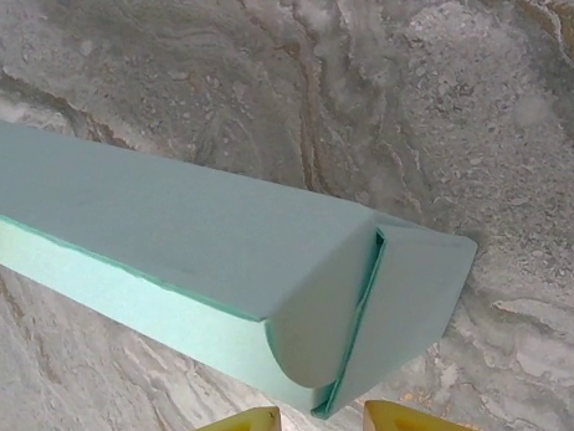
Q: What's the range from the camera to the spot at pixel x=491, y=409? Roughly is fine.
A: about 7 in
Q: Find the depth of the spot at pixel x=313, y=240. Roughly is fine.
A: about 4 in
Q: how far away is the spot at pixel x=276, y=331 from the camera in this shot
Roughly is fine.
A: about 3 in
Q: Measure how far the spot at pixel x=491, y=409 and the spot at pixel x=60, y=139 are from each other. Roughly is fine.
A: about 7 in
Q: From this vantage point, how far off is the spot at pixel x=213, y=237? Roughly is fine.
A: about 4 in
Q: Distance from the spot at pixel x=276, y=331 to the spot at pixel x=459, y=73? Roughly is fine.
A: about 6 in
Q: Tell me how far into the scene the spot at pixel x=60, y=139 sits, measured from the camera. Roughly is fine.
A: about 6 in
